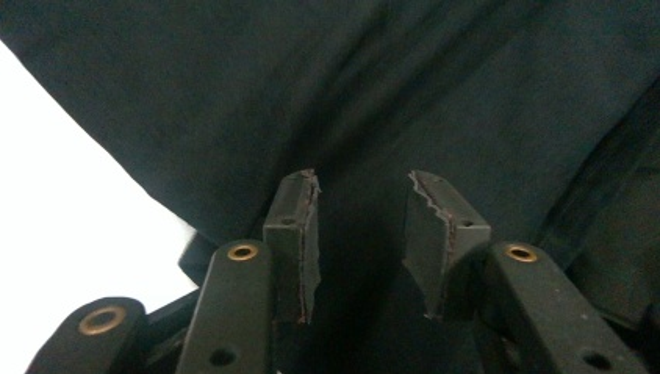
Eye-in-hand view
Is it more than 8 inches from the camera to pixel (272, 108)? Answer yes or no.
no

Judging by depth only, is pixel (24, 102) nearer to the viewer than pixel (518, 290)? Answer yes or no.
no

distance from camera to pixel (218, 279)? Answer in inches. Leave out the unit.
2.5

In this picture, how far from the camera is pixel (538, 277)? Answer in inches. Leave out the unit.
2.5

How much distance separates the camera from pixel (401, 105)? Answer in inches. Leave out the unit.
6.4

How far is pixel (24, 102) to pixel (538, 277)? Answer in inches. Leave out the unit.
7.2

